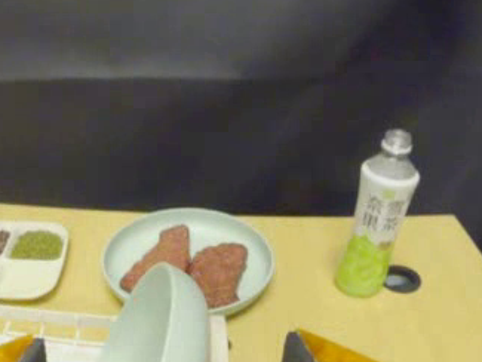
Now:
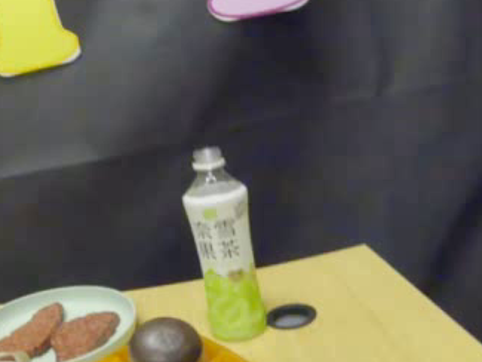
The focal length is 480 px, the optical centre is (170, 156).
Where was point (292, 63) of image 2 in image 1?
[435, 29]
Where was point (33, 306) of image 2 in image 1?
[158, 225]
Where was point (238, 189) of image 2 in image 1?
[413, 176]
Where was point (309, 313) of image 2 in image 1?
[413, 278]
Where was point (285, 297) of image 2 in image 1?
[389, 253]
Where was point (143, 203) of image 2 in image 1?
[265, 129]
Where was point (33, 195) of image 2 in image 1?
[156, 102]
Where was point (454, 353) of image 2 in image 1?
out of view
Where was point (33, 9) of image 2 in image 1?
out of view
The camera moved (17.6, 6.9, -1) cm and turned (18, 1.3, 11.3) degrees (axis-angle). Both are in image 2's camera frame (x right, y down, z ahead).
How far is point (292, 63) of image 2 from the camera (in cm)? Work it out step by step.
In image 1: (435, 29)
Lens distortion: too large to triangulate
Depth by eye ≈ 69.4 cm
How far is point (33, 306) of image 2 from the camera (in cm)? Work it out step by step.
In image 1: (158, 225)
Lens distortion: too large to triangulate
Depth by eye ≈ 56.8 cm
